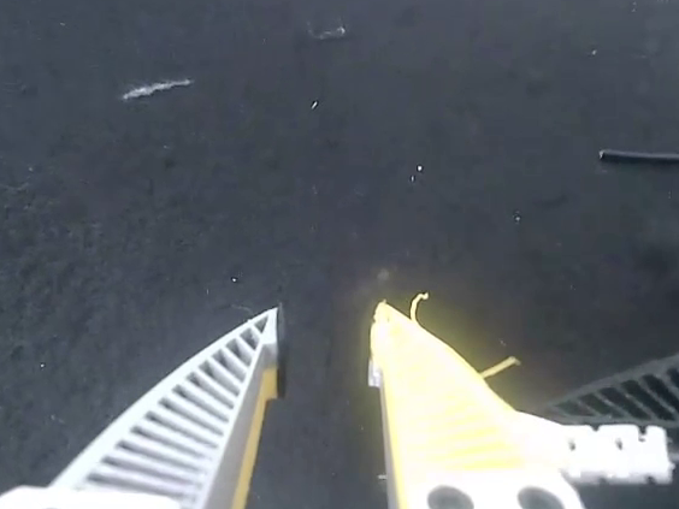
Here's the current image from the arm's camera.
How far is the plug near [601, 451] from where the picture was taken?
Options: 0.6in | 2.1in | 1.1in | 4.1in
4.1in
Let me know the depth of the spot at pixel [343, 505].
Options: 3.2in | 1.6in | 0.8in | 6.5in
6.5in
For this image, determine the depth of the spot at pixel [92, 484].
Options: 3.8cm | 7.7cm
7.7cm
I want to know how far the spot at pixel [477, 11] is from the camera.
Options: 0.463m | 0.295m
0.295m
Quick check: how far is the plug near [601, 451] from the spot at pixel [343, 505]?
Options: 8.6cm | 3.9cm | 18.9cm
8.6cm
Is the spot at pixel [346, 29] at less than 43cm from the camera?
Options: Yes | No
Yes
